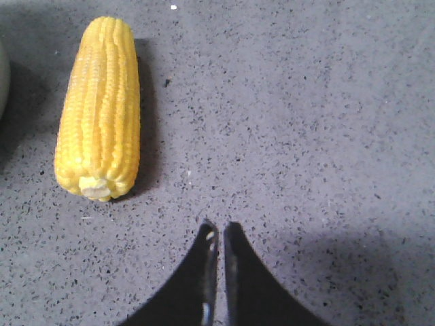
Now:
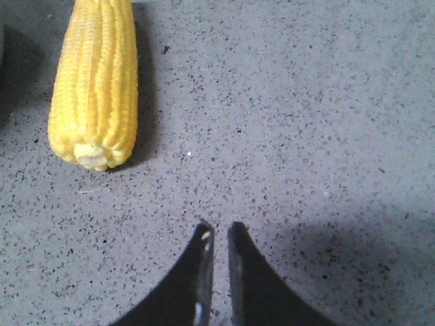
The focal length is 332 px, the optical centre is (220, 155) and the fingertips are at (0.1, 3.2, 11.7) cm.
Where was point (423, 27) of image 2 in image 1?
[412, 57]
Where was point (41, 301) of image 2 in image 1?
out of view
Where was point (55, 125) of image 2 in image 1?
[61, 160]
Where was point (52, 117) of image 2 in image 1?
[58, 151]
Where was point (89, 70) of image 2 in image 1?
[94, 106]
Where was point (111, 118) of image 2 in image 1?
[114, 151]
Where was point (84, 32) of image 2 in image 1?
[89, 70]
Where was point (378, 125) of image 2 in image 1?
[372, 152]
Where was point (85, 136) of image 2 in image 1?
[90, 169]
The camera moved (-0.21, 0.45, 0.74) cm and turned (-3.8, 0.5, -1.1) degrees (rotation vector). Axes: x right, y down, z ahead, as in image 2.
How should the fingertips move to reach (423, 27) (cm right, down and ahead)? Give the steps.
Match in image 1: (412, 57)
Lens distortion: small
Without the rotation = (412, 57) rotated by (3.8, -0.5, 1.1) degrees = (414, 37)
Disparity in y = 37 − 27 = 10 px
Pixels from centre = 37 − 155 = -118 px
Depth = (focal length × move down − pixels from centre × move ahead) ÷ disparity = (332 × 0.45 − (-118) × 0.74) ÷ 10 = (149.4 − (-87.32)) ÷ 10 = 236.72 ÷ 10 = 23.7 cm
Right of the camera ≈ 14.4 cm
Down from the camera ≈ -9.0 cm
Offset = (right, down, depth) − fingertips = (14.4, -9.0, 23.7) − (0.1, 3.2, 11.7) = (14.3, -12.2, 12.0) cm
Between the fingers? no
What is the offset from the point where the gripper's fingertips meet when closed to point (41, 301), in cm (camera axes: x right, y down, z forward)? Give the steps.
Match in image 1: out of view, so can't triangulate
Estimated depth ≈ 19.4 cm
Right of the camera ≈ -10.3 cm
Down from the camera ≈ 8.4 cm
Offset = (right, down, depth) − fingertips = (-10.3, 8.4, 19.4) − (0.1, 3.2, 11.7) = (-10.4, 5.2, 7.7) cm
Between the fingers? no
